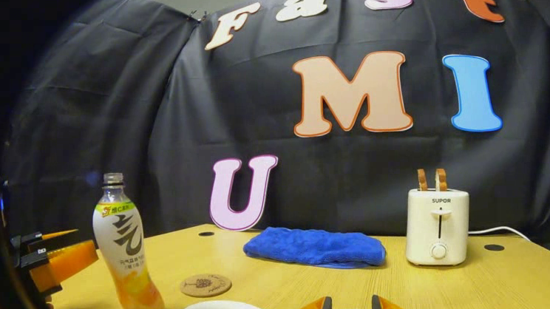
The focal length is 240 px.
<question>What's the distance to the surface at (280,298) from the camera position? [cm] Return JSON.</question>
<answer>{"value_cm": 31.3}</answer>
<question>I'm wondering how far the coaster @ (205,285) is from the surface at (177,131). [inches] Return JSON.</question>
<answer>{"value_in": 37.4}</answer>
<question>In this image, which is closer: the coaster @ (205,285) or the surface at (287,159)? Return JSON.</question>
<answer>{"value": "coaster @ (205,285)"}</answer>
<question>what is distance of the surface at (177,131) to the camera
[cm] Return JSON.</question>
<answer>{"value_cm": 114.2}</answer>
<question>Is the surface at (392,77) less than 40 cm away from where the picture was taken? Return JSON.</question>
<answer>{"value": false}</answer>
